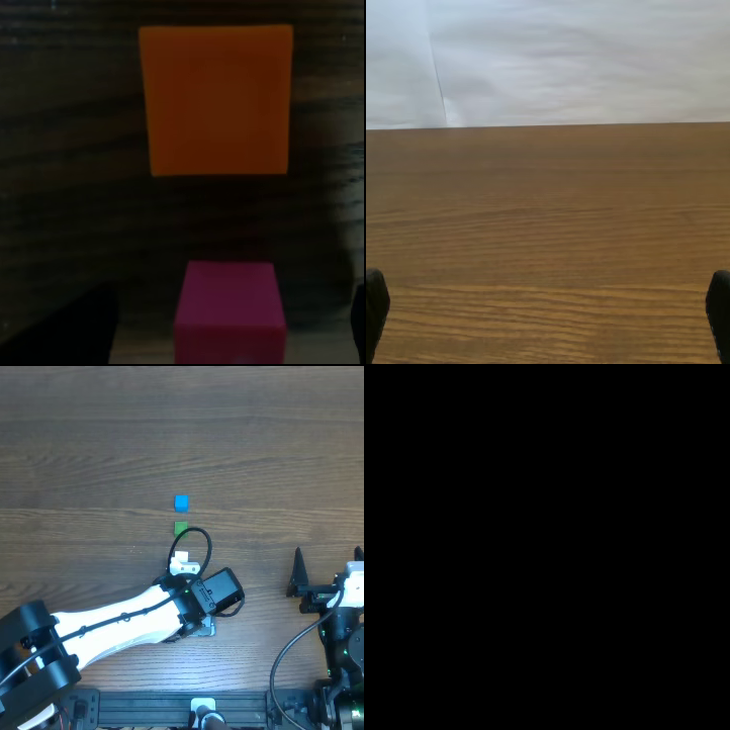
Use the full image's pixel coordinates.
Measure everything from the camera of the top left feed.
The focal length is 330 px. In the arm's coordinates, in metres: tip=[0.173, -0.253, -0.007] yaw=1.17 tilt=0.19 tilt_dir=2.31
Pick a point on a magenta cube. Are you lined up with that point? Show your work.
Magenta cube: at (229, 308)
Spot straight below the gripper: (231, 304)
Error right in the image ≈ -0.001 m
Error up in the image ≈ 0.009 m
Image right, in the arm's axes = (cos(yaw), sin(yaw)) = (cos(1.17), sin(1.17)) = (0.390, 0.921)
Image up, in the arm's axes = (-sin(yaw), cos(yaw)) = (-0.921, 0.390)
Move = error right × image right + error up × image up = -0.001 × (0.390, 0.921) + 0.009 × (-0.921, 0.390) = (-0.009, 0.003) m
New position = tip + move = (0.173, -0.253) + (-0.009, 0.003) = (0.164, -0.250) m
Distance to move = √((-0.009)² + 0.003²) = 0.009 m
Lined up (within 0.02 m)? 0.009 < 0.02, so yes
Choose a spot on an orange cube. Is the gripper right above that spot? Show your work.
Orange cube: at (215, 98)
Spot straight below the gripper: (231, 304)
Error right in the image ≈ -0.003 m
Error up in the image ≈ 0.059 m
Image right, in the arm's axes = (cos(yaw), sin(yaw)) = (cos(1.17), sin(1.17)) = (0.390, 0.921)
Image up, in the arm's axes = (-sin(yaw), cos(yaw)) = (-0.921, 0.390)
Move = error right × image right + error up × image up = -0.003 × (0.390, 0.921) + 0.059 × (-0.921, 0.390) = (-0.056, 0.020) m
New position = tip + move = (0.173, -0.253) + (-0.056, 0.020) = (0.117, -0.233) m
Distance to move = √((-0.056)² + 0.020²) = 0.059 m
Lined up (within 0.02 m)? 0.059 ≥ 0.02, so no
